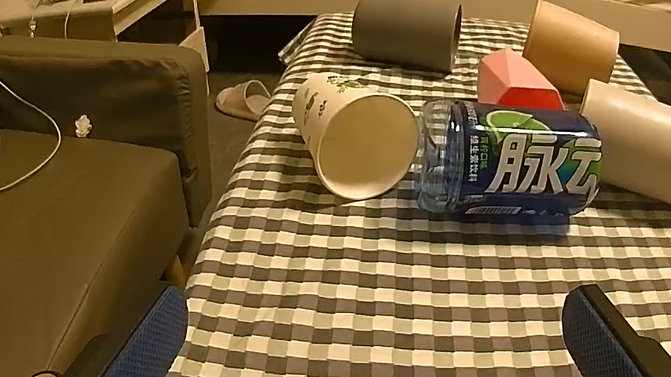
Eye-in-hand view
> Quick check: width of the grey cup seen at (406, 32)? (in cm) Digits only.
6.6
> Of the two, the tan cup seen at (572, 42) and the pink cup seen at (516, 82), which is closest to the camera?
pink cup
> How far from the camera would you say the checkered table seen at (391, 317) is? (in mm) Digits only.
226
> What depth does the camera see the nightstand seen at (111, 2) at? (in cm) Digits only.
81.9
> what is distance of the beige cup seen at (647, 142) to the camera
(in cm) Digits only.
27.4
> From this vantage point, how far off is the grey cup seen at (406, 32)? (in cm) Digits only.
42.7
